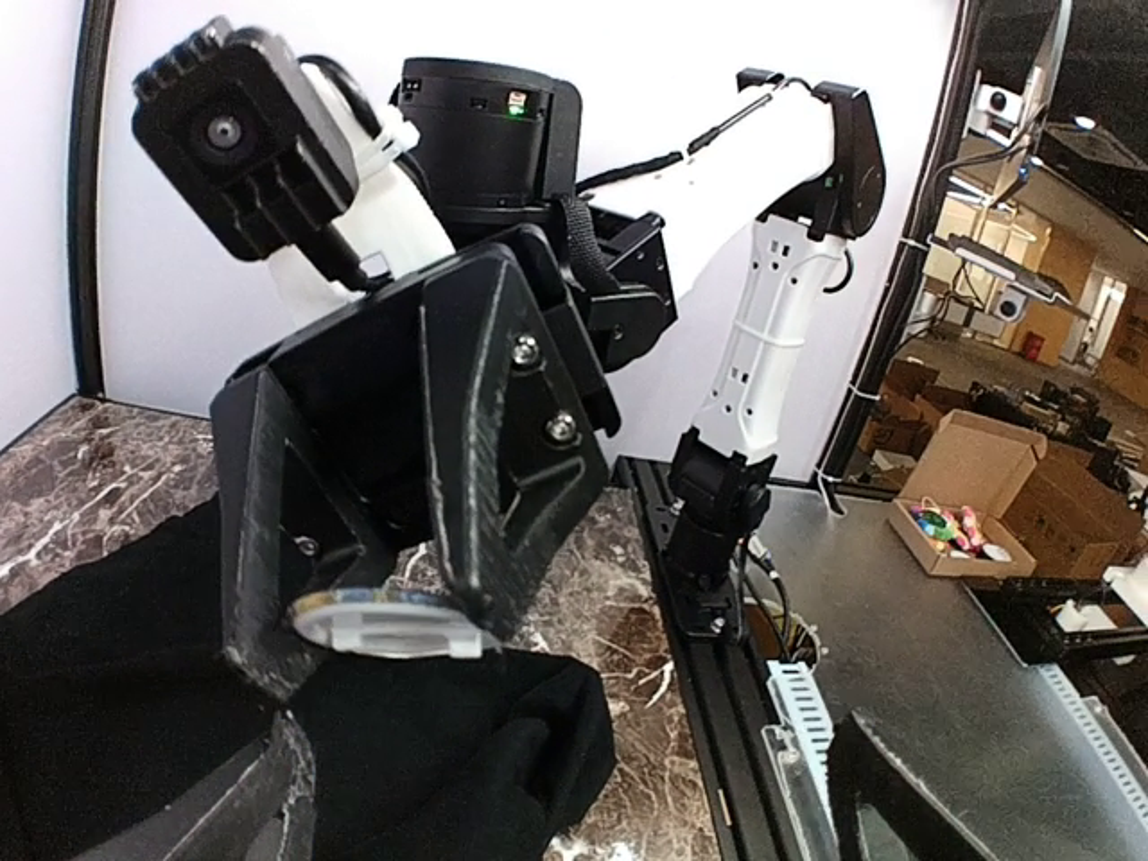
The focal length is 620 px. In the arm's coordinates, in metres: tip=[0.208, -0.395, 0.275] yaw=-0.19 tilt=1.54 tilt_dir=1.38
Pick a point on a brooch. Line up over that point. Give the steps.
Brooch: at (386, 625)
Going straight down, the gripper lands: below the picture
Offset right in the picture ≈ -0.034 m
Offset up in the picture ≈ 0.012 m
Picture right, in the arm's axes = (cos(yaw), sin(yaw)) = (cos(-0.19), sin(-0.19)) = (0.982, -0.189)
Picture up, in the arm's axes = (-sin(yaw), cos(yaw)) = (0.189, 0.982)
Move = offset right × picture right + offset up × picture up = -0.034 × (0.982, -0.189) + 0.012 × (0.189, 0.982) = (-0.031, 0.018) m
Goal = tip + move = (0.208, -0.395) + (-0.031, 0.018) = (0.177, -0.377) m
Length of the move = √((-0.031)² + 0.018²) = 0.036 m
Lined up already (within 0.02 m)? 0.036 ≥ 0.02, so no
